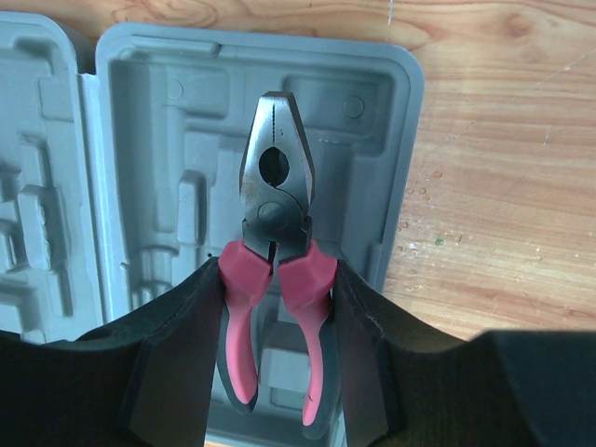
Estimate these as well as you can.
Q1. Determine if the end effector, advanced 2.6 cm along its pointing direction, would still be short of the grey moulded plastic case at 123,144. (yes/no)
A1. Yes.

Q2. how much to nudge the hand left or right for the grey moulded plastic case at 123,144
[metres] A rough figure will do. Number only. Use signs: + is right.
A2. -0.07

